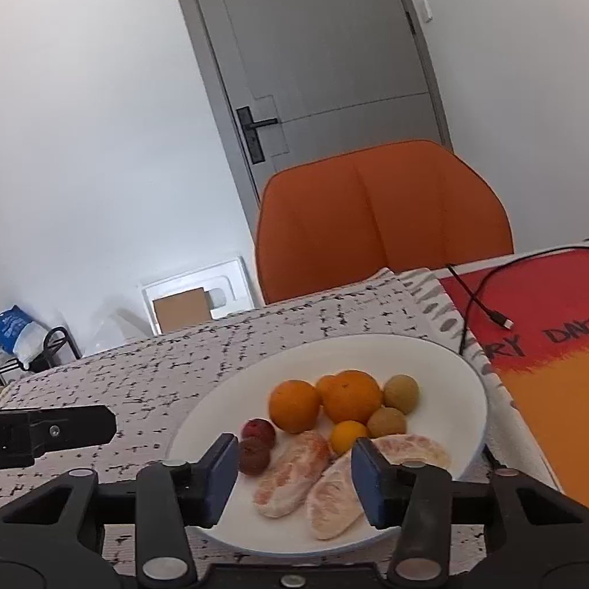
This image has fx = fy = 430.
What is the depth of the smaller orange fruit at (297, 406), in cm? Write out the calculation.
Physical size ≈ 3.6 cm
Edge pixels: (268, 406), (320, 406)
Size in the image = 320 − 268 = 52 px
Distance = focal length × physical size / size in the image = 430 × 3.6 / 52 = 29.8 cm
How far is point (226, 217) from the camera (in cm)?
169.7
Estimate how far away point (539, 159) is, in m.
0.937
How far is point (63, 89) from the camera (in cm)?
142.2
